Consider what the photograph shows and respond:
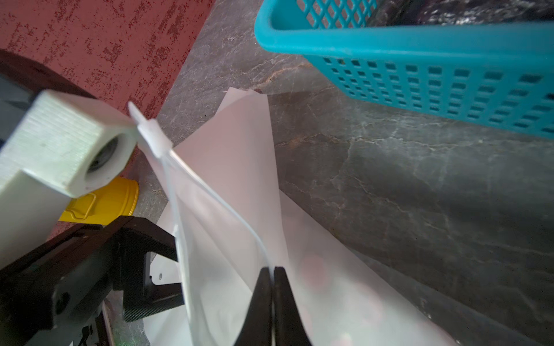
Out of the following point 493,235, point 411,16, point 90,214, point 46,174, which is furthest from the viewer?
point 90,214

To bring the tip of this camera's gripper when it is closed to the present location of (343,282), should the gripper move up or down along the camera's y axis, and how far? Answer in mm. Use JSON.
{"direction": "down", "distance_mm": 33}

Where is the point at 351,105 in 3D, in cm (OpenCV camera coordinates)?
(7.9, -6.0, 19.7)

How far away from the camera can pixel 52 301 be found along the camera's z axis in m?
0.083

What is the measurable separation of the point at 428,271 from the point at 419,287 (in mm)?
12

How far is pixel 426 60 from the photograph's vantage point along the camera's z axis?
74 millimetres

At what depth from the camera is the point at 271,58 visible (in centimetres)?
29.0

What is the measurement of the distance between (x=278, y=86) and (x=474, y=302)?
259mm

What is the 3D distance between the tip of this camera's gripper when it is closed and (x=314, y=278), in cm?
8.7

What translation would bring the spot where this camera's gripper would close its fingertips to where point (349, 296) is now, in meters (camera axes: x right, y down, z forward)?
(0.058, 0.040, 0.054)

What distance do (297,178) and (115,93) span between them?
48.5cm

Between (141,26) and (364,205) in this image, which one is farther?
(141,26)

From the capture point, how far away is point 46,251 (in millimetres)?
104

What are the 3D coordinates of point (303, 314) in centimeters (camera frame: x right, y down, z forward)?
(2.5, 11.4, 16.3)

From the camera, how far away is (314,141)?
20.9 cm

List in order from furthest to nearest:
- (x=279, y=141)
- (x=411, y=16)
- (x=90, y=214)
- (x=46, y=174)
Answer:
(x=90, y=214) > (x=279, y=141) > (x=411, y=16) > (x=46, y=174)

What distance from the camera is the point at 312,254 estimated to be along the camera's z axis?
17.3 centimetres

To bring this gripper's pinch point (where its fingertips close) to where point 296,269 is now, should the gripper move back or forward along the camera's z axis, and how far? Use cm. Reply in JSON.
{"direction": "forward", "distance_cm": 8.2}

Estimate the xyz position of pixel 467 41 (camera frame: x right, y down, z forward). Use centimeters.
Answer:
(6.6, -4.0, 6.5)

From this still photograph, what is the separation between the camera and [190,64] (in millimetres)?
445

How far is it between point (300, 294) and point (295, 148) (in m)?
0.133

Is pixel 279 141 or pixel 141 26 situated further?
pixel 141 26

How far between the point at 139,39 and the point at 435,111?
22.62 inches

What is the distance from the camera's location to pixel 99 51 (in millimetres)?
404

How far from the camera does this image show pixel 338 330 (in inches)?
5.78

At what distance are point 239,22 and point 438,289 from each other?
0.458 m

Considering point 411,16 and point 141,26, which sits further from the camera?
point 141,26
